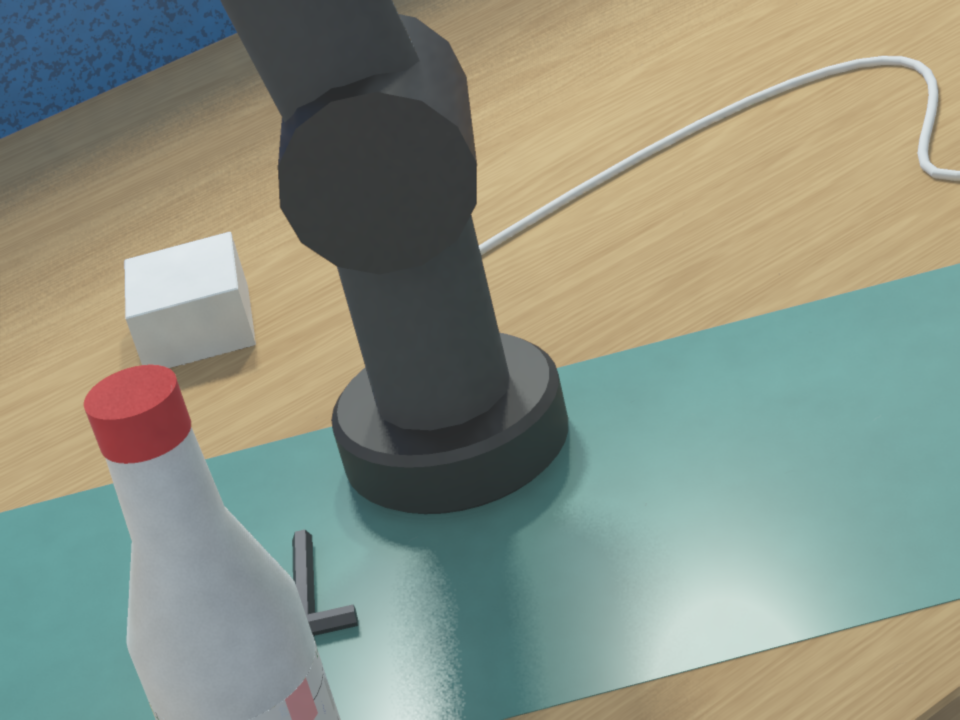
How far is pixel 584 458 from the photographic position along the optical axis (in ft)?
2.987

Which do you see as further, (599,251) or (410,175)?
(599,251)

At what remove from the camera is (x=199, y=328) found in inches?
41.59

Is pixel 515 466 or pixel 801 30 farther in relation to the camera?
pixel 801 30

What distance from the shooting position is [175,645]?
61.5cm

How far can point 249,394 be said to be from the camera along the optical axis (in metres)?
1.025

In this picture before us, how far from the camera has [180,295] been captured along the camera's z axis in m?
1.054

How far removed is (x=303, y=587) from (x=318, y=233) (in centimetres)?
16.2

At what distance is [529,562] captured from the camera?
33.55 inches

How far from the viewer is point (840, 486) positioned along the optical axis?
0.852m

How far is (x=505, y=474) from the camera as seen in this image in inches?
34.94

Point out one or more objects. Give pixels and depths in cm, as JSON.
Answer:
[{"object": "hex key", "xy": [307, 592], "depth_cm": 85.4}, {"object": "box", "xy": [188, 302], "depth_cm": 104.7}]

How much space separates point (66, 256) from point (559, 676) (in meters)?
0.559

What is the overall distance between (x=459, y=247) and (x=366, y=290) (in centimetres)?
4.7

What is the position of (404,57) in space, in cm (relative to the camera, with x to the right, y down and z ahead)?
(-3.3, -13.0, 81.4)

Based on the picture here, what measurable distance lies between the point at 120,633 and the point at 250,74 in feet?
2.085

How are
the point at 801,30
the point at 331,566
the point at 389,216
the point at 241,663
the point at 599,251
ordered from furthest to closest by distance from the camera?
the point at 801,30 → the point at 599,251 → the point at 331,566 → the point at 389,216 → the point at 241,663

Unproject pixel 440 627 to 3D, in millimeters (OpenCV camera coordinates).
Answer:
(-17, 117, 827)
